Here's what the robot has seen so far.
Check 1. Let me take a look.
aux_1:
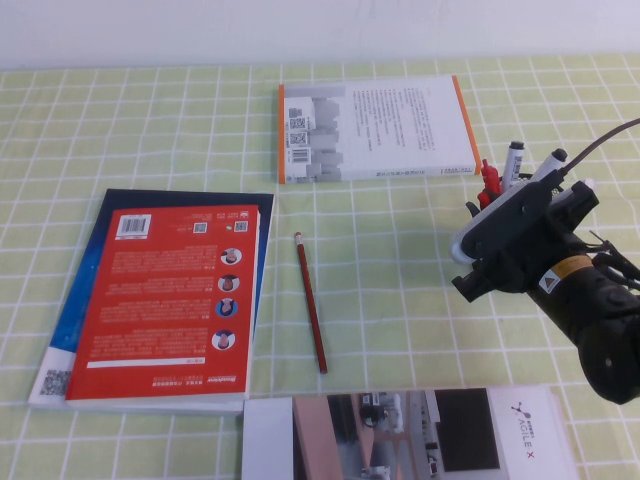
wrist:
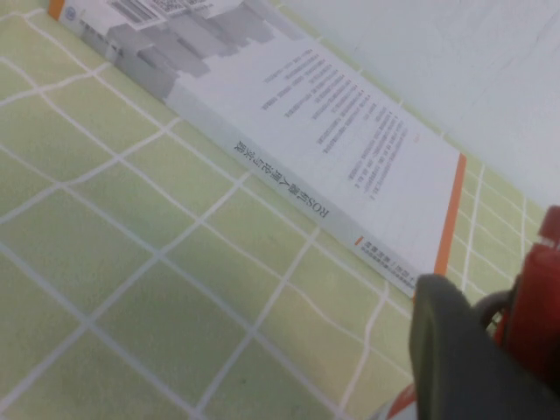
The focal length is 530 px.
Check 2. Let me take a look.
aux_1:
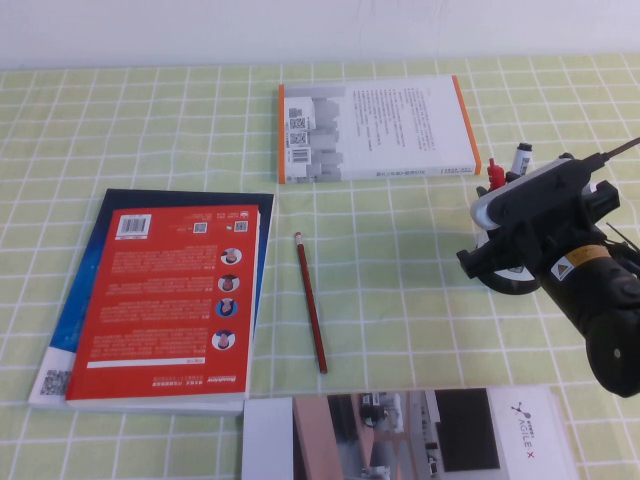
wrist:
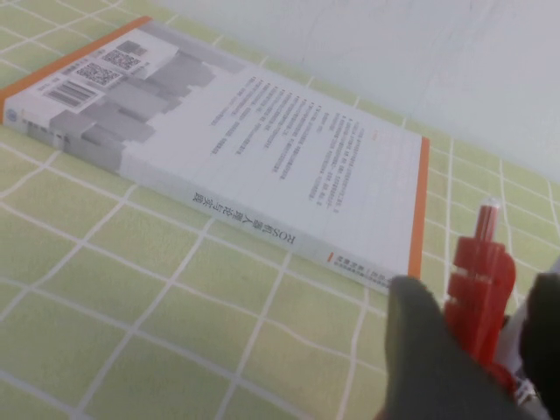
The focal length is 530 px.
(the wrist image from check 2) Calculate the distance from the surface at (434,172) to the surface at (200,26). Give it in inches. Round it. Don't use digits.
ten inches
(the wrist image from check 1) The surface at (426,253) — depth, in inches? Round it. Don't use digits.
twelve inches
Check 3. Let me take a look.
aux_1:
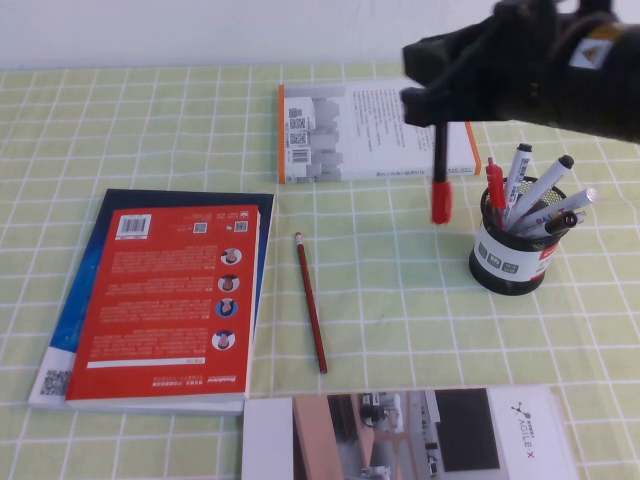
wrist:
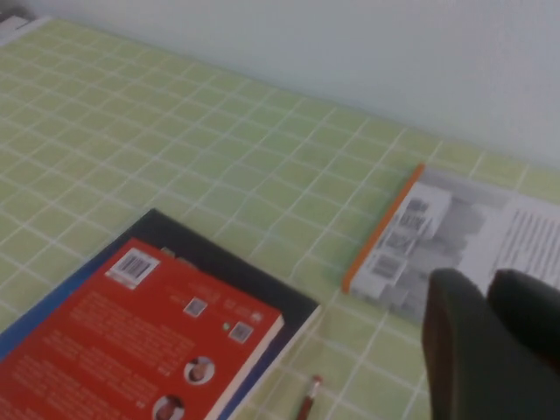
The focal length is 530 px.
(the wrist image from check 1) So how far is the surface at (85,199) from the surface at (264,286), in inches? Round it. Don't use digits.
three inches
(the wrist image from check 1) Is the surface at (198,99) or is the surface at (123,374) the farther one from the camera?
the surface at (198,99)
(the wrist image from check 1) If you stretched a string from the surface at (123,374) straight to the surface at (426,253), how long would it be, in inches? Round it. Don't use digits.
seven inches
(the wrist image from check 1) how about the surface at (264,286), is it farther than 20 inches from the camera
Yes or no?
no
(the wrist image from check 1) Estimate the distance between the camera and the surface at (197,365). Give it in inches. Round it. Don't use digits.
eight inches
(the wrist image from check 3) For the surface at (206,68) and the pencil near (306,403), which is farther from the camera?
the surface at (206,68)
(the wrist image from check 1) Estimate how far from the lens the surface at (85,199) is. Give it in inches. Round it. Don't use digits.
nine inches
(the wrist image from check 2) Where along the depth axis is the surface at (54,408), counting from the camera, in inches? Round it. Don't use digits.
eight inches
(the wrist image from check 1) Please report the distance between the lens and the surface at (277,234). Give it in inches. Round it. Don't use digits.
ten inches
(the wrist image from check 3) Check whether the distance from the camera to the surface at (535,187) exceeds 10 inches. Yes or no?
yes
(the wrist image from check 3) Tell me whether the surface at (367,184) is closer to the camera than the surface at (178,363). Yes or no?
no
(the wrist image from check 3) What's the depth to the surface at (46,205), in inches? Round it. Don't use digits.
twenty-three inches
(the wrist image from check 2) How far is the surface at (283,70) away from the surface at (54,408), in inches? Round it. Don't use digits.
fifteen inches
